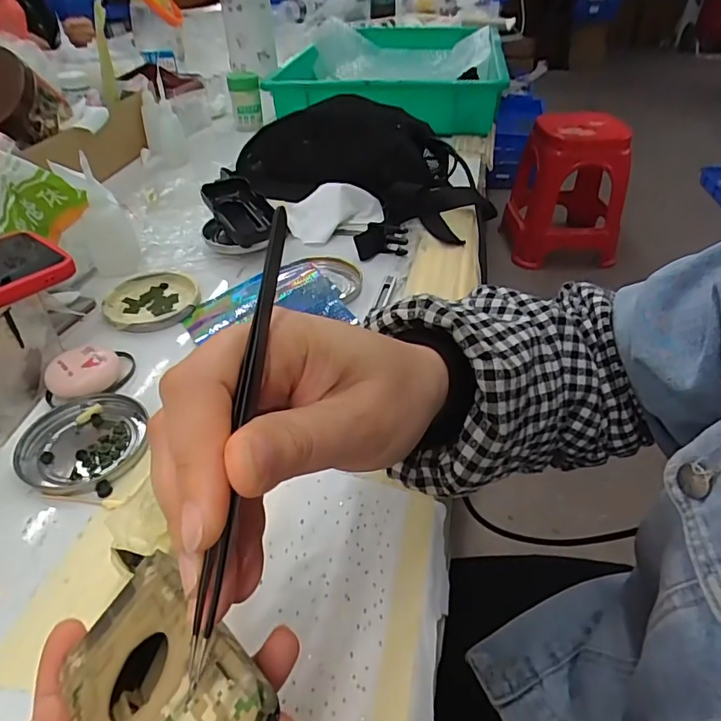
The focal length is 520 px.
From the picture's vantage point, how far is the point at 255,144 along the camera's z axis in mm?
666

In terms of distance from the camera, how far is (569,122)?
1.84m

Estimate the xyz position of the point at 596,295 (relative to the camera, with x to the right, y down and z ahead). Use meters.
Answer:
(0.156, -0.043, 0.343)

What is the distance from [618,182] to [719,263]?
73.21 inches

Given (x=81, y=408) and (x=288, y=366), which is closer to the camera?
(x=288, y=366)

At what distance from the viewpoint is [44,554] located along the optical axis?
28.4 centimetres

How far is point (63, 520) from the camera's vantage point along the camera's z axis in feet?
0.98

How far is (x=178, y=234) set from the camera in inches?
22.49

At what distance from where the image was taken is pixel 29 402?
372 millimetres

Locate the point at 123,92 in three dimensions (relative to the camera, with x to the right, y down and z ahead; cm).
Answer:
(-33.5, -37.9, 73.2)

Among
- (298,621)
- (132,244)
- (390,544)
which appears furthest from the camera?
(132,244)

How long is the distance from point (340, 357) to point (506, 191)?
2672 millimetres

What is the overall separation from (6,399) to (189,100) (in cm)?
69.6

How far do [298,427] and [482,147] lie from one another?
736 mm

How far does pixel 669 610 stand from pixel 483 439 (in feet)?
0.40

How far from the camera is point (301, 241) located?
21.83 inches

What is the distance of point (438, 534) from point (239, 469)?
0.627 ft

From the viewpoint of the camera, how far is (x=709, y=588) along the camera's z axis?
217mm

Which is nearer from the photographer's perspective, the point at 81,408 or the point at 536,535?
the point at 81,408

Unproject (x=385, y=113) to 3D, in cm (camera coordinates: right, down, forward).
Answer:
(2.9, -29.3, 61.4)

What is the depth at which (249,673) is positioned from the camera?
0.13 meters

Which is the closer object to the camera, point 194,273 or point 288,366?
point 288,366

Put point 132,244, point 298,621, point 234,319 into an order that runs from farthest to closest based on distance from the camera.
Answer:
1. point 132,244
2. point 234,319
3. point 298,621
